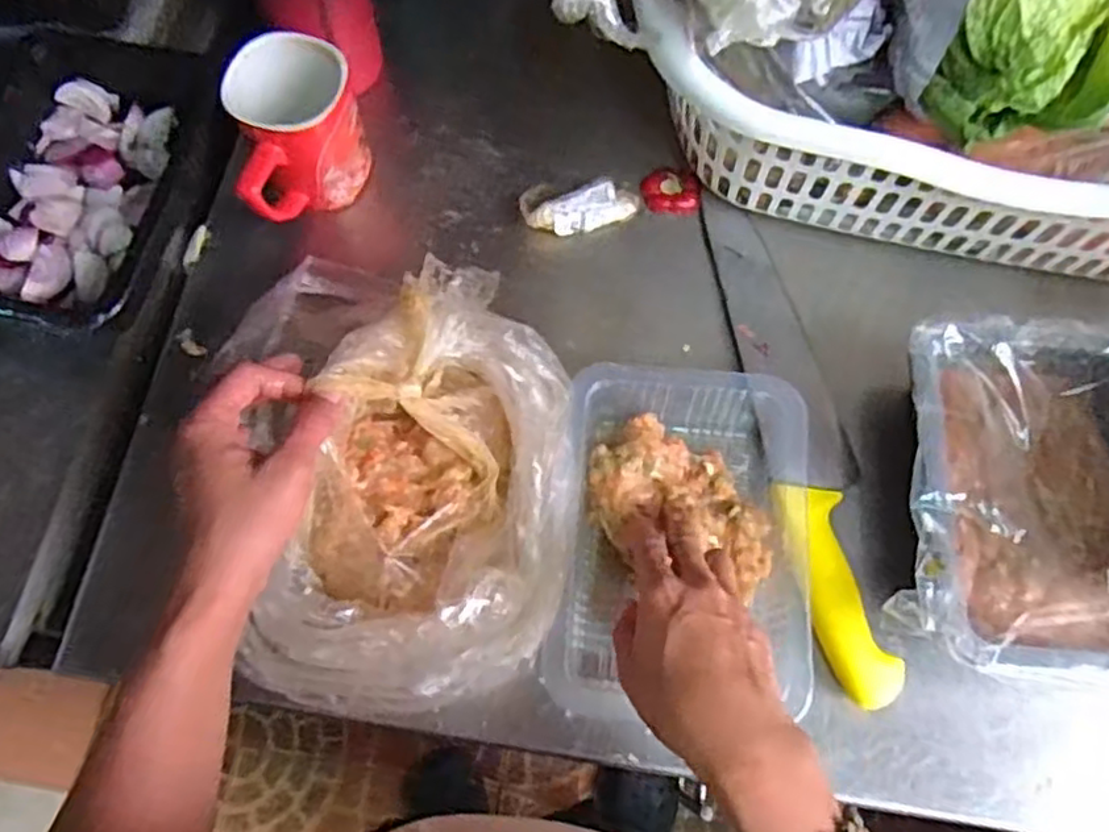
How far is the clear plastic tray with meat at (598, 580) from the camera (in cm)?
46.8
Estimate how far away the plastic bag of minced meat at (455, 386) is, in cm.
43.3
